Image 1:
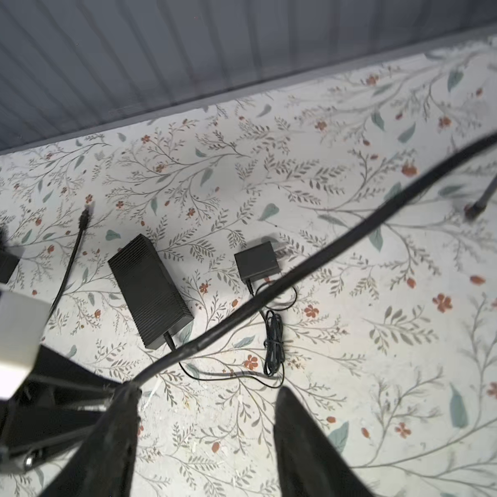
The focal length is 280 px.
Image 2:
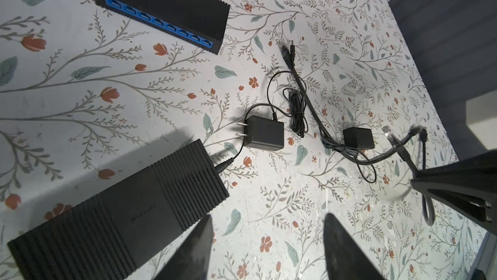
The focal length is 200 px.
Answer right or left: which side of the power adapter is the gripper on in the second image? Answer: left
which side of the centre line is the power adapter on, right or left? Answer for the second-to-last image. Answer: left
